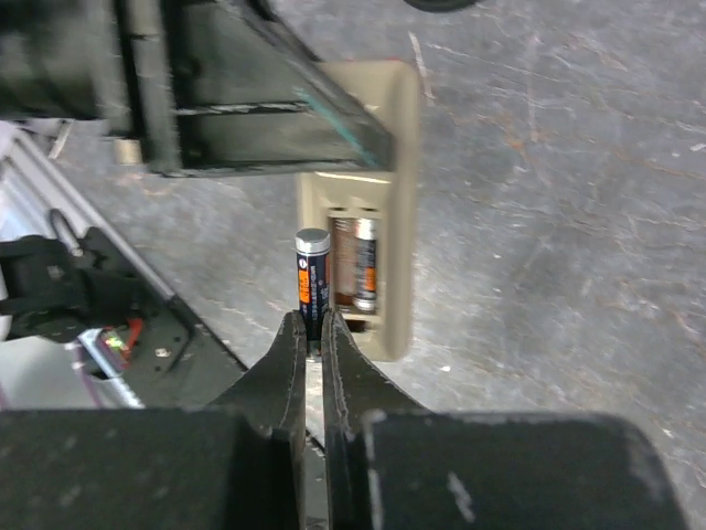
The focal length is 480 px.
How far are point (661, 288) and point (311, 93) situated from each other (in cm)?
29.0

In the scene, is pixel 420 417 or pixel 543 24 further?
pixel 543 24

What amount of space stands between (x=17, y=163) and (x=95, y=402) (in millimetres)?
346

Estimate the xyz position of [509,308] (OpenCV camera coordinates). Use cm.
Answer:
(11.8, 3.3, 37.2)

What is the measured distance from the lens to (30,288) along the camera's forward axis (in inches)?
15.04

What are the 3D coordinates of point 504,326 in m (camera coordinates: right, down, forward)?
(0.115, 0.047, 0.372)

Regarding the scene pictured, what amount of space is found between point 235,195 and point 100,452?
0.46m

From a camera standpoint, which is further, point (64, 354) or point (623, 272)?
point (64, 354)

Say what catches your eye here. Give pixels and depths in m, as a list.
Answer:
- remote [394,199]: 0.192 m

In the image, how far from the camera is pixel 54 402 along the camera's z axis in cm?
54.9

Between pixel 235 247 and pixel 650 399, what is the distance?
36.2 cm

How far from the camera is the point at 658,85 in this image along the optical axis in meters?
0.35

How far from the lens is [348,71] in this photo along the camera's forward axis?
0.588ft

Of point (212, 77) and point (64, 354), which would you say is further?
point (64, 354)

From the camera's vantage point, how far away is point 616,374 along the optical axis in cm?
34.3

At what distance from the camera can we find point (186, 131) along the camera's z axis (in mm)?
173

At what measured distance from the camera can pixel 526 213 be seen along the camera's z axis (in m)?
0.37

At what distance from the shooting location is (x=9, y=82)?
0.18 meters
